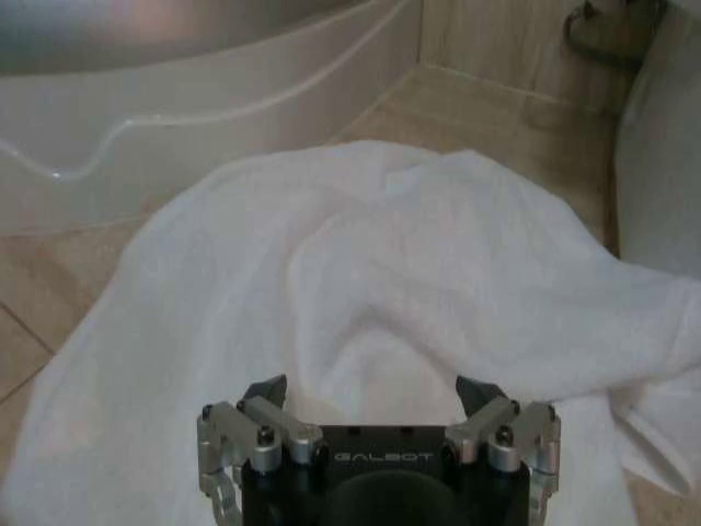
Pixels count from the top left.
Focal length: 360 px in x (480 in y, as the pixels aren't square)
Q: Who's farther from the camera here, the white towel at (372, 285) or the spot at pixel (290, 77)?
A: I think the spot at pixel (290, 77).
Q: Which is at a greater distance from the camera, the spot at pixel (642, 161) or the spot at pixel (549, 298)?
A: It would be the spot at pixel (642, 161).
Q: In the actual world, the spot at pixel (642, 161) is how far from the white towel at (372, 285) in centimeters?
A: Approximately 40.1 cm.
